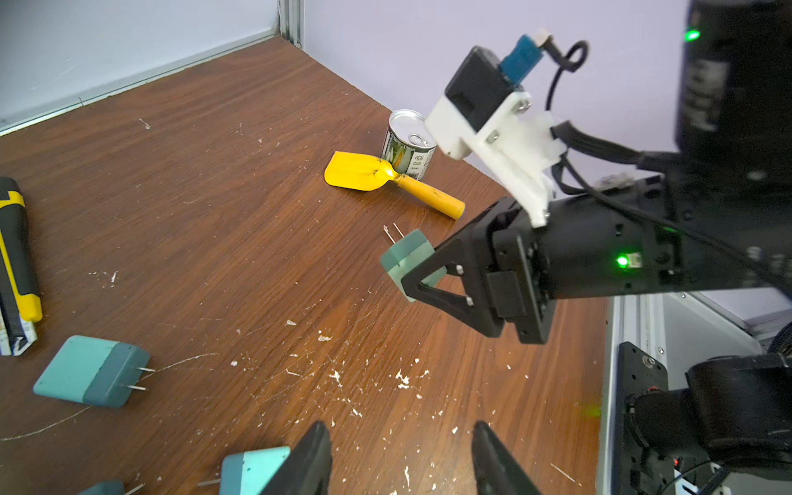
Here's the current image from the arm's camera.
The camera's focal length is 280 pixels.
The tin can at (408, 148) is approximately 68 millimetres in width.
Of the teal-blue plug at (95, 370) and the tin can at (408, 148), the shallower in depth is the teal-blue plug.
